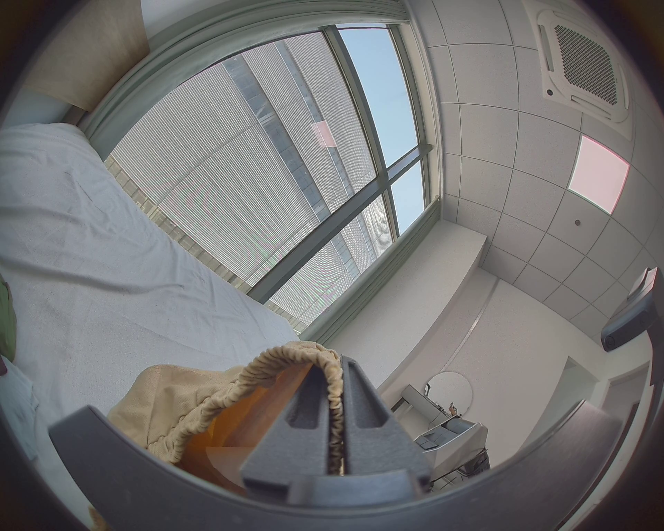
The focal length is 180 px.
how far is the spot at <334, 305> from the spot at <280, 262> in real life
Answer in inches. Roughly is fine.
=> 30 in.
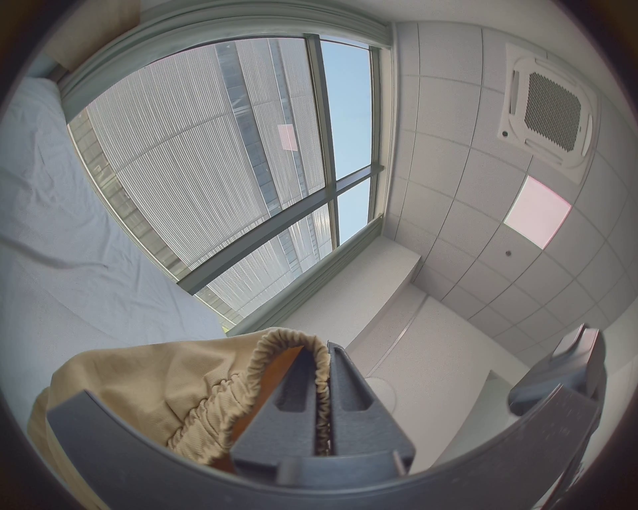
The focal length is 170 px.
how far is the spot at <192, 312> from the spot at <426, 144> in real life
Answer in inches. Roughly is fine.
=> 102 in.
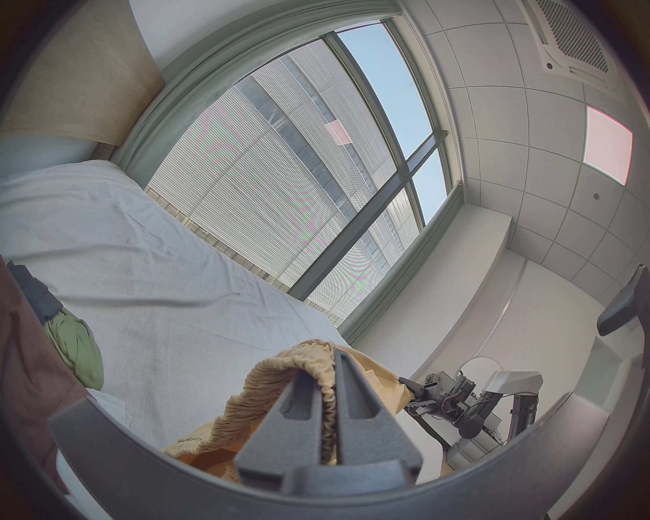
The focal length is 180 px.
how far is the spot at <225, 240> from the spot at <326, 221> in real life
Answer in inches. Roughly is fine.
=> 32 in.
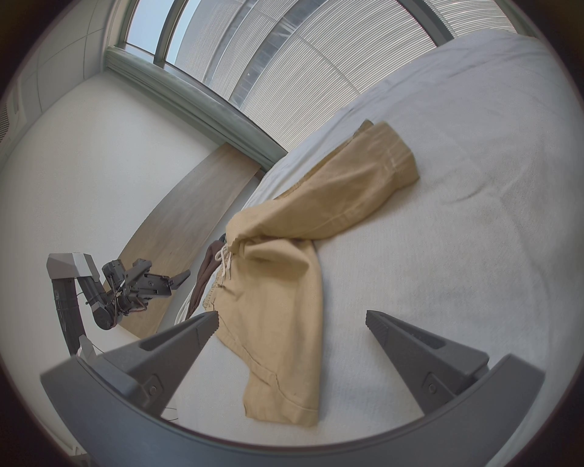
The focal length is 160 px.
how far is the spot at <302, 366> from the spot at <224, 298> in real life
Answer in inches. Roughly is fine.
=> 10 in.
